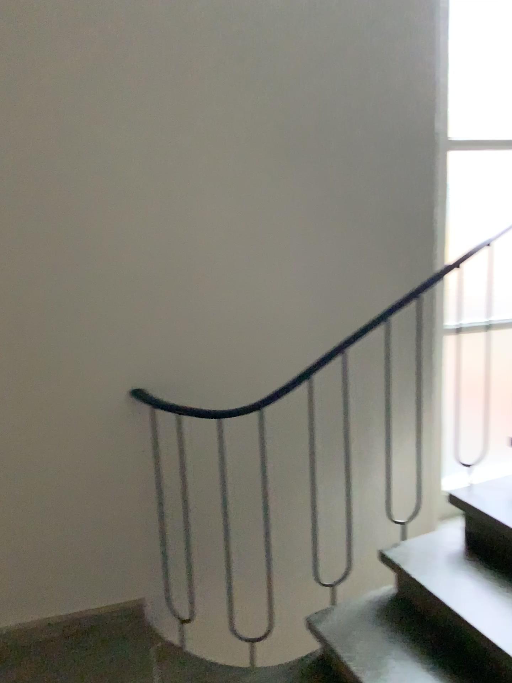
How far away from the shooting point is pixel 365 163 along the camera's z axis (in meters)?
2.20

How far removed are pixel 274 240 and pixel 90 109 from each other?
2.56 feet

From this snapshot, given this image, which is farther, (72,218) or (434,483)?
(434,483)

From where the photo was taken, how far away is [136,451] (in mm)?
2148

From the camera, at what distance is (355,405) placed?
2.37 meters

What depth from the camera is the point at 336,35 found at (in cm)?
208

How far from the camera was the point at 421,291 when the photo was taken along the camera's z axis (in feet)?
7.71

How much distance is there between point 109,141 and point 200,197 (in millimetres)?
358

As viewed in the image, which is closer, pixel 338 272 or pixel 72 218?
pixel 72 218

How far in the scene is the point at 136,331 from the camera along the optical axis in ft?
6.79

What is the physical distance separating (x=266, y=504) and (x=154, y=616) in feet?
2.05

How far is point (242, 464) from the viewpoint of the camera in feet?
7.48

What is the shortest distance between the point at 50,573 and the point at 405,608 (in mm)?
1299

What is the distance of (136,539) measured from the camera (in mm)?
2203

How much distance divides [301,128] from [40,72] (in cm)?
91

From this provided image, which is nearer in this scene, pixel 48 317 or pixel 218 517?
pixel 48 317

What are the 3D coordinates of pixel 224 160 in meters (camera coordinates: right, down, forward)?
(-0.11, -0.63, 2.05)

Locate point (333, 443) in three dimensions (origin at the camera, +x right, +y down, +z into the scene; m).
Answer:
(0.33, 0.45, 2.37)

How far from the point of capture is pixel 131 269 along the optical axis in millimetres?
2027

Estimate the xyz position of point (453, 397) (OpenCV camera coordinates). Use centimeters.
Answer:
(75, 24, 214)

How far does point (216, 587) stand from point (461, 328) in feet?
4.68
